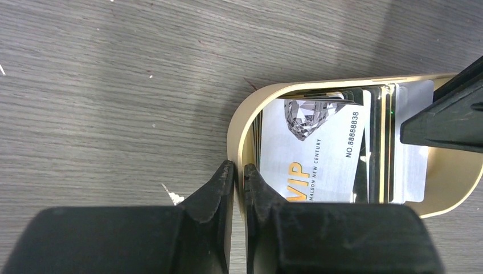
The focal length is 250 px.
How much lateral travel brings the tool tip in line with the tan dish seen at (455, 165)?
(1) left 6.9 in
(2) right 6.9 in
2
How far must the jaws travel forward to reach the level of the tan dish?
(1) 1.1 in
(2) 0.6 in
1
